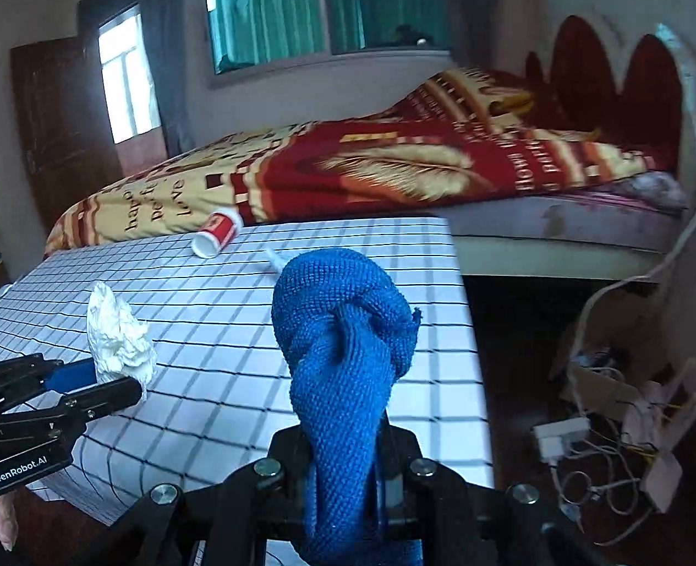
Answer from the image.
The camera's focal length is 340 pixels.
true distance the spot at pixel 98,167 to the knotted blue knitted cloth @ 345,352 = 3.06 m
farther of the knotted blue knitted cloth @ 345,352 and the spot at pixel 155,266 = the spot at pixel 155,266
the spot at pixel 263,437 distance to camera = 0.23 m
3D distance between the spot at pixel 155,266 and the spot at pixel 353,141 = 0.60 m
